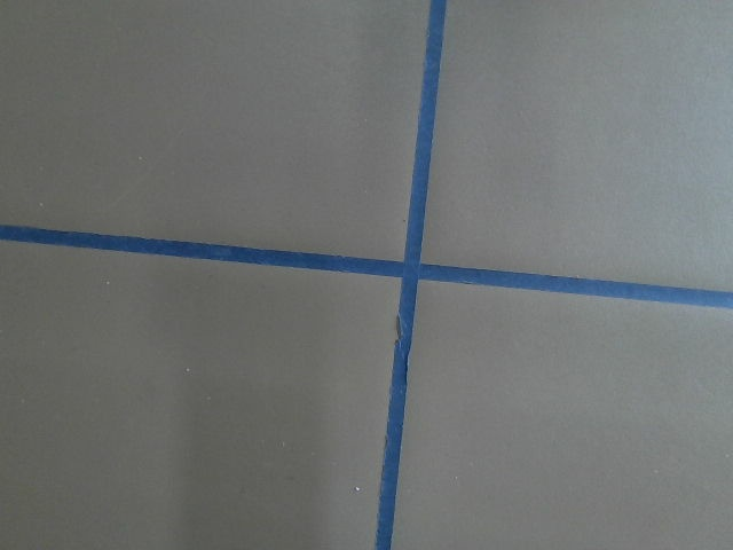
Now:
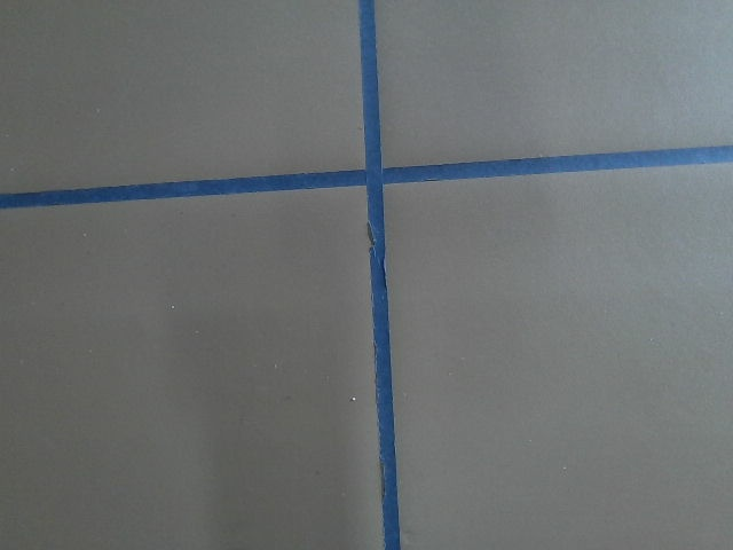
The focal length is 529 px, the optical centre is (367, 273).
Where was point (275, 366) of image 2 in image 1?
[283, 444]
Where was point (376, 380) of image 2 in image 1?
[382, 473]
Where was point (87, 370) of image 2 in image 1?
[91, 421]
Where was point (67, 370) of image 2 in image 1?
[69, 418]
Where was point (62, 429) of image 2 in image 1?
[56, 476]
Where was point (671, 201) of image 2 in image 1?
[696, 340]
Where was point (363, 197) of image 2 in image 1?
[397, 289]
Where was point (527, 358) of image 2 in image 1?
[534, 472]
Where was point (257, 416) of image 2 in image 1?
[257, 492]
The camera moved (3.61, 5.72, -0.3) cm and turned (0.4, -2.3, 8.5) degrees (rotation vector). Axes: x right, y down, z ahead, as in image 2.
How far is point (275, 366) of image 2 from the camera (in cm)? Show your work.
In image 1: (283, 444)
Lens distortion: small
With the camera's turn undone = (283, 444) rotated by (-0.4, 2.3, -8.5) degrees = (331, 456)
Disparity in y = 456 − 366 = 90 px
Pixels from centre = 456 − 273 = 183 px
Depth = (focal length × move down − pixels from centre × move ahead) / disparity = (529 × 5.72 − 183 × (-0.3)) / 90 = (3025.88 − (-54.9)) / 90 = 3080.78 / 90 = 34.2 cm
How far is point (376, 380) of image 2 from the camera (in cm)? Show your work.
In image 1: (382, 473)
Lens distortion: small
With the camera's turn undone = (382, 473) rotated by (-0.4, 2.3, -8.5) degrees = (433, 472)
Disparity in y = 472 − 380 = 92 px
Pixels from centre = 472 − 273 = 199 px
Depth = (focal length × move down − pixels from centre × move ahead) / disparity = (529 × 5.72 − 199 × (-0.3)) / 92 = (3025.88 − (-59.7)) / 92 = 3085.58 / 92 = 33.5 cm
